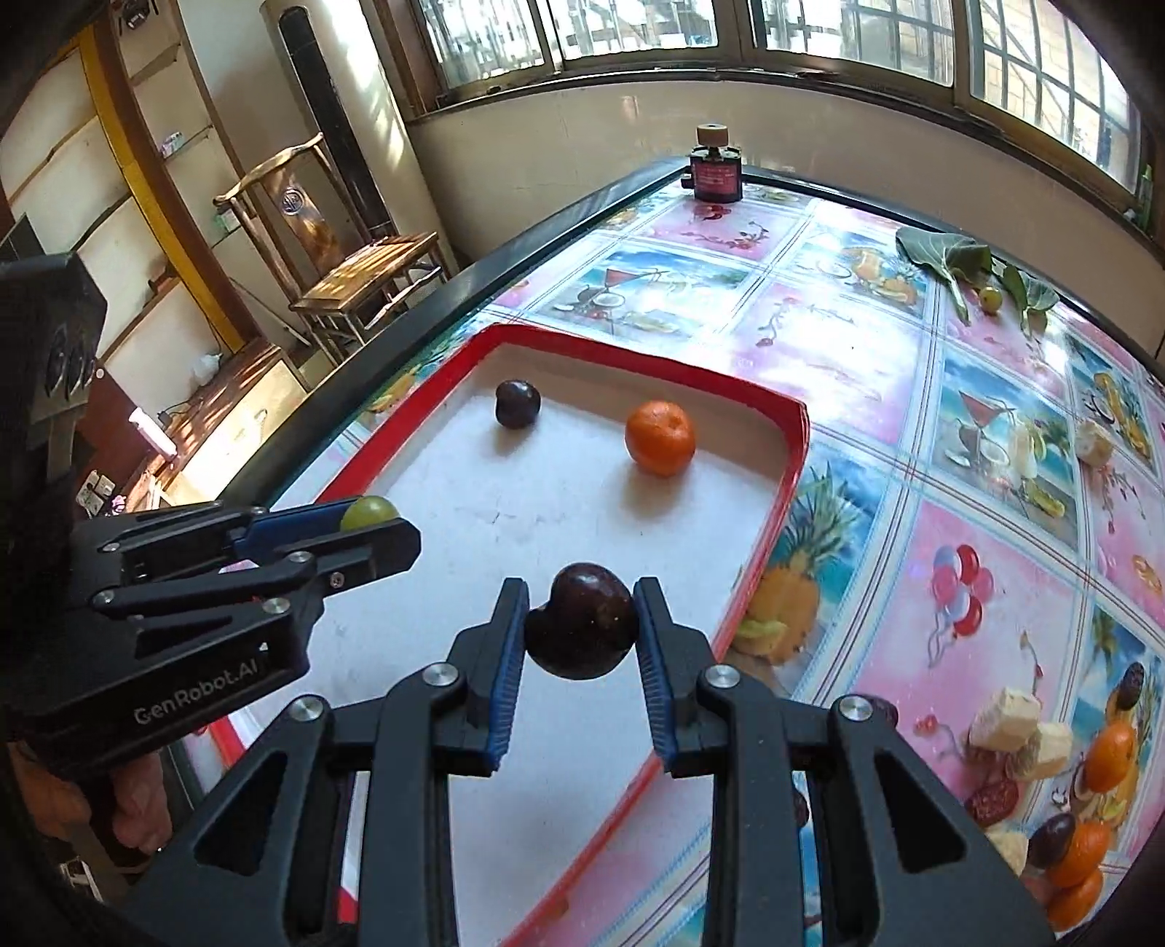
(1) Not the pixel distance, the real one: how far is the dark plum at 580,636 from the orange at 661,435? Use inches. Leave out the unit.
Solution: 4.5
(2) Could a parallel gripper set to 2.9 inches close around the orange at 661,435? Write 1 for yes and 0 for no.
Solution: 1
